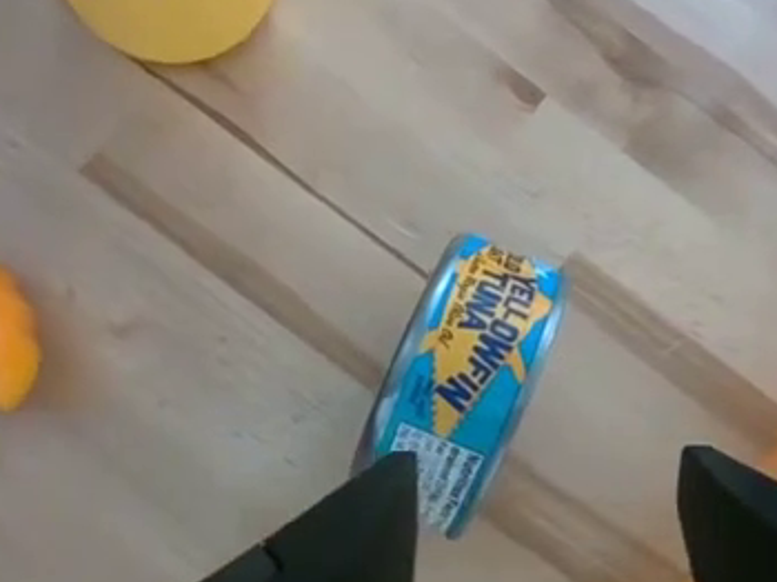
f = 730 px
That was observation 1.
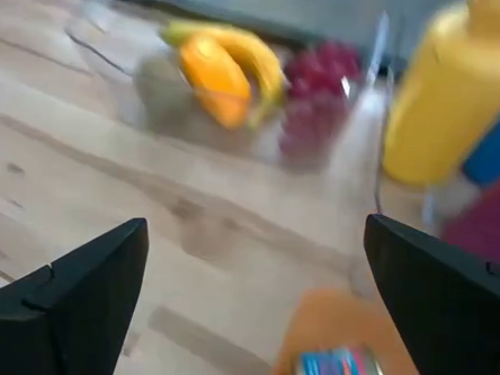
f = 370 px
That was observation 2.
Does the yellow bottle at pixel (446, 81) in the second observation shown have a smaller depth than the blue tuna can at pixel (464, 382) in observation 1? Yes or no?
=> no
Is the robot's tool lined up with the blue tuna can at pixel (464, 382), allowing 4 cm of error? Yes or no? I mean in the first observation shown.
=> yes
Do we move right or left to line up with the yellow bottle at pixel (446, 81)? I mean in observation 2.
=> right
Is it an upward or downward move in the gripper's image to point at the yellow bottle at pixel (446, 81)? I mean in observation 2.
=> up
